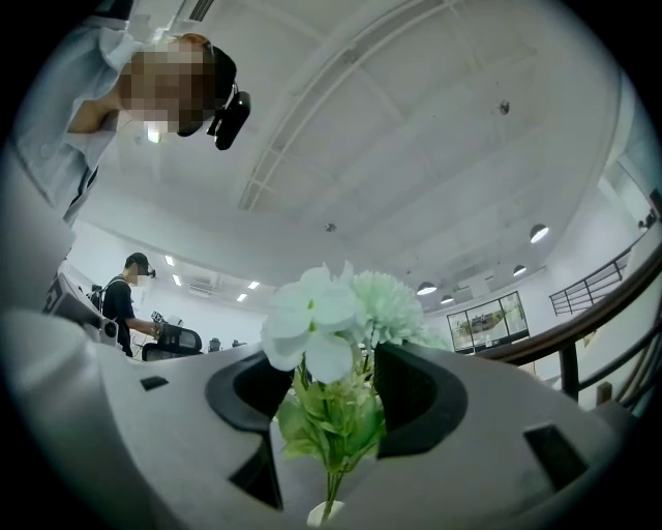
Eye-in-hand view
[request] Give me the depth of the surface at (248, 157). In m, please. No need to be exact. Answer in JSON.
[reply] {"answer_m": 1.94}
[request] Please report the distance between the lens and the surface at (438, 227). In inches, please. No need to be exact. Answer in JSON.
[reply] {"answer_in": 144}
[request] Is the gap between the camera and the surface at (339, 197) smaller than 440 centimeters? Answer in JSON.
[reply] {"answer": true}
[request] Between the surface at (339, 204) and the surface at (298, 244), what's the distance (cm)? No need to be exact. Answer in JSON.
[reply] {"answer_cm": 126}
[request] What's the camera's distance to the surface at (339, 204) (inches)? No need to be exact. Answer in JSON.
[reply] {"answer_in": 124}
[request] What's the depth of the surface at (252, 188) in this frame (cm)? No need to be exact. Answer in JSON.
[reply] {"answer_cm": 241}
